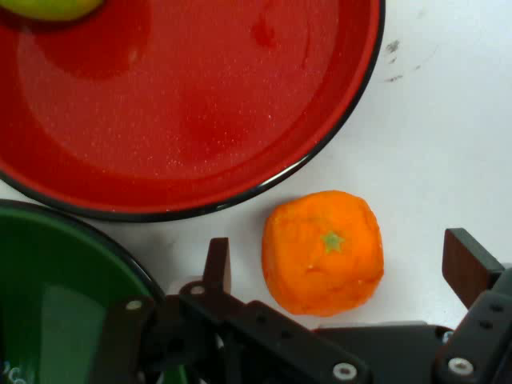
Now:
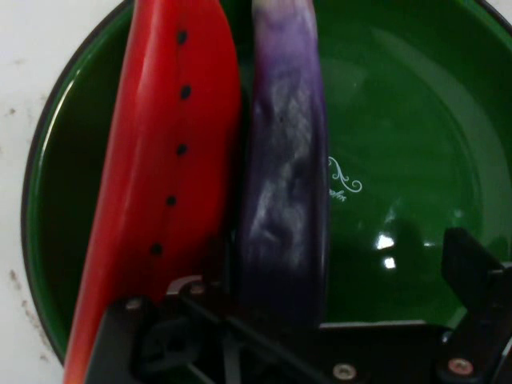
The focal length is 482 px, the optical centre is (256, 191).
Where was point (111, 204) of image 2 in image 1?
out of view
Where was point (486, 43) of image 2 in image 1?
[133, 288]
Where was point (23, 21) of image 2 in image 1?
out of view
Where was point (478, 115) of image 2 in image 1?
hidden
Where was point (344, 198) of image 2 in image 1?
out of view
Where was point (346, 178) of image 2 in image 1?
out of view
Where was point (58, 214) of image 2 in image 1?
out of view
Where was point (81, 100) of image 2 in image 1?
out of view
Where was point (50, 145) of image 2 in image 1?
out of view
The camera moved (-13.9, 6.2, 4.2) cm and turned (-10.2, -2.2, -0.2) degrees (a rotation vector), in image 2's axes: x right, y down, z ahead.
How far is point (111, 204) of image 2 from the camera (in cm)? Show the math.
In image 1: out of view, so can't triangulate
Depth ≈ 14.7 cm
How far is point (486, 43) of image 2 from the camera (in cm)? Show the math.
In image 1: (133, 288)
Lens distortion: small
With the camera's turn undone = (133, 288) rotated by (10.2, 2.2, 0.2) degrees = (155, 200)
Disparity in x = 155 - 486 = -331 px
Pixels from centre = 155 - 256 = -101 px
Depth = (focal length × move right - pixels from centre × move ahead) / disparity = (482 × (-13.9) - (-101) × 4.2) / (-331) = (-6699.8 - (-424.2)) / (-331) = -6275.6 / (-331) = 19.0 cm
